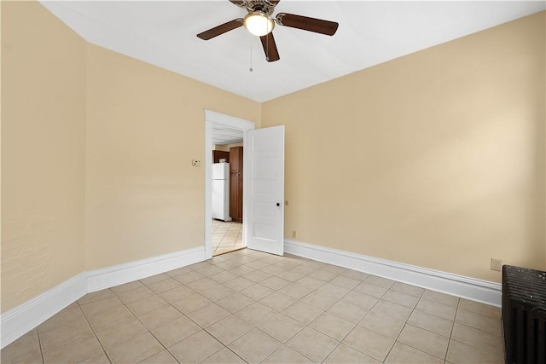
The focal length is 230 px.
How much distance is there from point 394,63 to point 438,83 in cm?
58

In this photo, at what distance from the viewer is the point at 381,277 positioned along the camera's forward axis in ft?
9.74

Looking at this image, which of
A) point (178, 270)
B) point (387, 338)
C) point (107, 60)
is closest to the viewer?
point (387, 338)

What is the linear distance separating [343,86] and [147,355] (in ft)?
12.0

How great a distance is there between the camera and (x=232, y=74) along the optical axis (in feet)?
10.8

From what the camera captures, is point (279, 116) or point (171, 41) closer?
point (171, 41)

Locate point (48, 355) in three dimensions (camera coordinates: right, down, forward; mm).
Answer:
(-1560, 1202, 1608)

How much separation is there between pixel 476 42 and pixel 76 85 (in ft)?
13.5

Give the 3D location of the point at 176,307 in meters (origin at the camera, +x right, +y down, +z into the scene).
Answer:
(-0.94, 1.22, 2.25)

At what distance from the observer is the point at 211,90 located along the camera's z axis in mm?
3639

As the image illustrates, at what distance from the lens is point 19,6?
182cm

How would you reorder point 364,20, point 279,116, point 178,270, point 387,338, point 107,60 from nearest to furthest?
1. point 387,338
2. point 364,20
3. point 107,60
4. point 178,270
5. point 279,116

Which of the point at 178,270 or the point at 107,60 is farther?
the point at 178,270

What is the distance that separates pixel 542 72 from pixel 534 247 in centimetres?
159

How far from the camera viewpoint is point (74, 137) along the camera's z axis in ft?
7.73

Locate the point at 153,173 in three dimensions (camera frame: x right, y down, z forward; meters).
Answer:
(-1.54, -0.11, 3.01)

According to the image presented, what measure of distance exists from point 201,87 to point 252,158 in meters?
1.40

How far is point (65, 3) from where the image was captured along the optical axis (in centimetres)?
200

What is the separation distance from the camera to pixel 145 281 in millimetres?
2818

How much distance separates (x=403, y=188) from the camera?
2.82 meters

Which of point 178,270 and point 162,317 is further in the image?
point 178,270

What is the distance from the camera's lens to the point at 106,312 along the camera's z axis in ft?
7.04

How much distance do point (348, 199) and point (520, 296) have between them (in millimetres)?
1930
